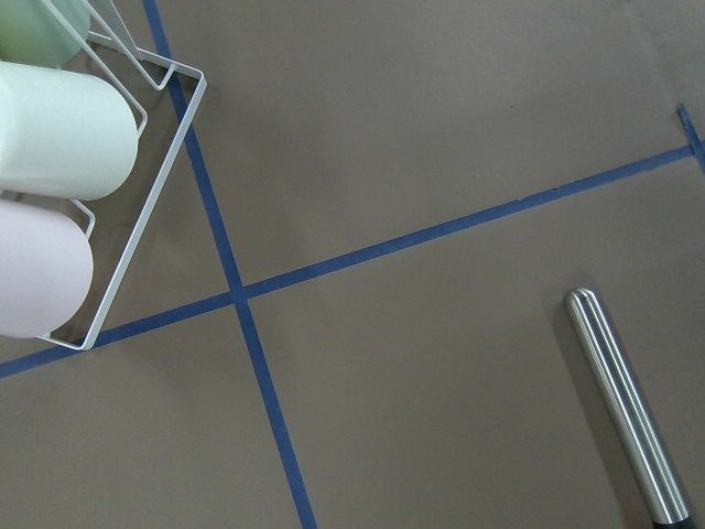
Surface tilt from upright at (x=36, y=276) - 15°
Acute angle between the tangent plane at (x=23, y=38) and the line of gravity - 17°
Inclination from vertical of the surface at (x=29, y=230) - 16°
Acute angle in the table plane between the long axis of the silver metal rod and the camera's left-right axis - 70°
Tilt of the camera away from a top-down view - 11°
